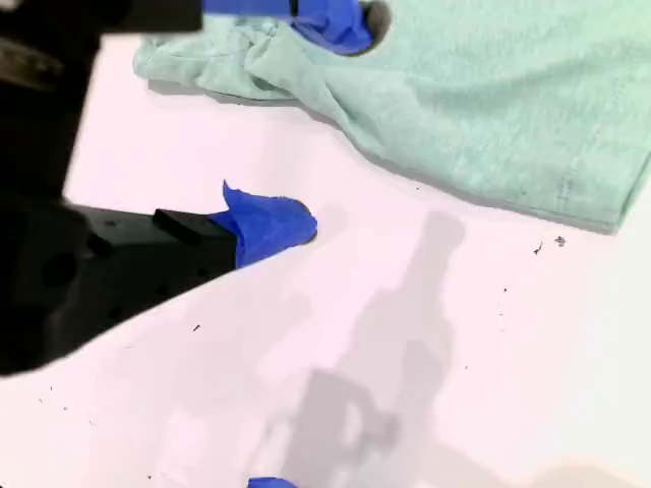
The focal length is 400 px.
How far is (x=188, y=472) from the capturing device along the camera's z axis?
0.201 m

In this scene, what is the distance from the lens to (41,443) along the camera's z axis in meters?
0.278

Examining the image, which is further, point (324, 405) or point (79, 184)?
point (79, 184)

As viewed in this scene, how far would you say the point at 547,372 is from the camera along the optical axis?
128 mm

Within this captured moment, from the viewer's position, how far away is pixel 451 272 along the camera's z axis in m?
0.153

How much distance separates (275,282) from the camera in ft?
0.659

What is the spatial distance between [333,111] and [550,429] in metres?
0.160

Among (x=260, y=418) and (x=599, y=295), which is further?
(x=260, y=418)

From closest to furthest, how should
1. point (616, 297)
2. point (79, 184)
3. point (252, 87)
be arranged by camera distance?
point (616, 297), point (252, 87), point (79, 184)

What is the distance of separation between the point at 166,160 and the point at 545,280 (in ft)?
0.809

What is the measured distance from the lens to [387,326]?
162 millimetres

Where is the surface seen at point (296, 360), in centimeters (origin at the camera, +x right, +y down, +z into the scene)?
(-1.5, 5.1, 18.2)

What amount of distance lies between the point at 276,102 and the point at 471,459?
7.85 inches

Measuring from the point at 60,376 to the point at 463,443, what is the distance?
0.929 ft

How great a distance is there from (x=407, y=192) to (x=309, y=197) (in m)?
0.052

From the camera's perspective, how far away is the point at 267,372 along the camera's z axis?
0.623ft

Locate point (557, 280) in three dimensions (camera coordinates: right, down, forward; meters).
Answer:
(0.076, 0.010, 0.133)

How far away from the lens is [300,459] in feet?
0.552

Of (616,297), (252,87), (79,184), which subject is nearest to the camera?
(616,297)

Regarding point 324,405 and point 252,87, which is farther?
point 252,87

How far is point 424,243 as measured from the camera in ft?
0.531

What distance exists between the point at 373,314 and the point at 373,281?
0.047 ft

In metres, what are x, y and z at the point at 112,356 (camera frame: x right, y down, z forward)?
(-0.142, 0.070, 0.260)
